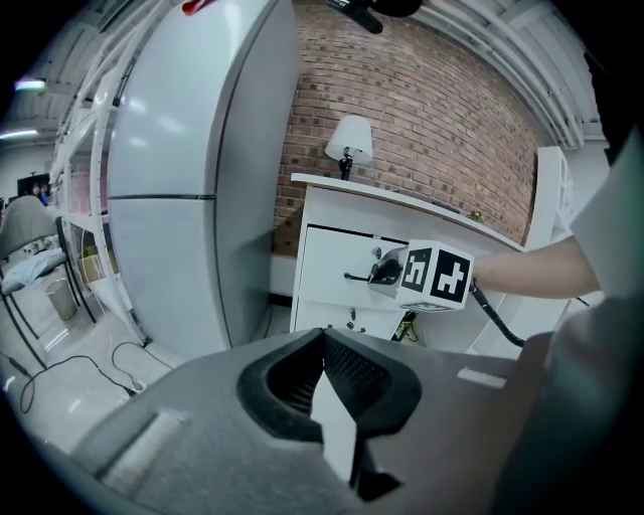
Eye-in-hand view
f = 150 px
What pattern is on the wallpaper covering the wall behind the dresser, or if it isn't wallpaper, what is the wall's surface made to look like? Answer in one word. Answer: Brick
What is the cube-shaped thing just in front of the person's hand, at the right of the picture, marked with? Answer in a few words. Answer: Black-and-white square marker patterns
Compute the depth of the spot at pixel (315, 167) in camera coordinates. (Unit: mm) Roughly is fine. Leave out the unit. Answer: 756
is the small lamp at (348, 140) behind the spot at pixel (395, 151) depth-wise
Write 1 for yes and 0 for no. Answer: 0
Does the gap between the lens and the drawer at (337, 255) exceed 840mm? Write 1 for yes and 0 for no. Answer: 0
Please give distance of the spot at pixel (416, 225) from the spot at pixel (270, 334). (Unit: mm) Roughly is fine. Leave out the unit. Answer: 858
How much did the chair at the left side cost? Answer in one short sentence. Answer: The photo can't tell us what the chair cost.
